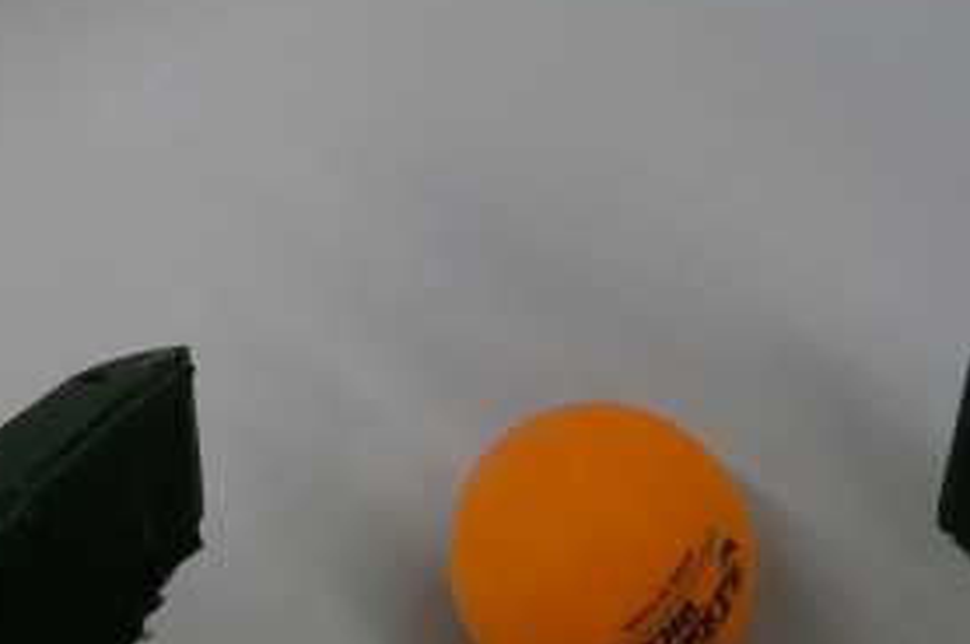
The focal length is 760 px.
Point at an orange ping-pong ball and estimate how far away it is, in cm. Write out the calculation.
Location: (600, 558)
Endpoints: (449, 560), (754, 560)
Span in the image = 754 - 449 = 305 px
Real span ~ 3.8 cm
Distance from the camera = focal length * real span / span in the image = 760 * 3.8 / 305 = 9.5 cm
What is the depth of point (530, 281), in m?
0.149
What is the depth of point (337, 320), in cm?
14.7
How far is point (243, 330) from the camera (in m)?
0.147
